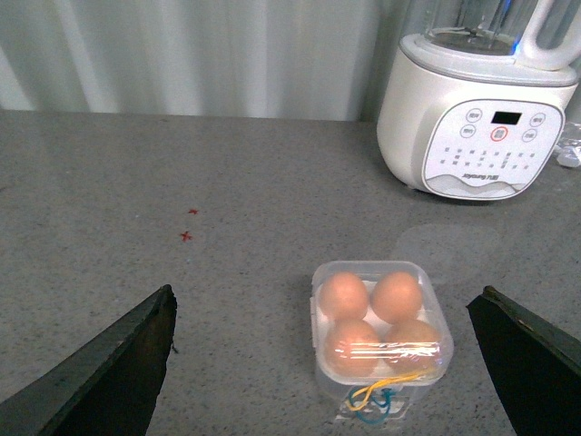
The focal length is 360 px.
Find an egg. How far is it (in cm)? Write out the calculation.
Location: (396, 299)
Edges: (371, 303), (421, 291)
Span in pixels = √((421 - 371)² + (303 - 291)²) = 51 px
Actual span ≈ 4.1 cm
Distance = focal length · actual span / span in pixels = 360 · 4.1 / 51 = 28.9 cm
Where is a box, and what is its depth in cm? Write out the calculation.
Location: (428, 358)
Edges: (312, 339), (451, 339)
Span in pixels = 451 - 312 = 139 px
Actual span ≈ 10.0 cm
Distance = focal length · actual span / span in pixels = 360 · 10.0 / 139 = 25.9 cm
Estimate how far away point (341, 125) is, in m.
0.69
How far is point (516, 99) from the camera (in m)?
0.39
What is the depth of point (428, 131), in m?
0.43
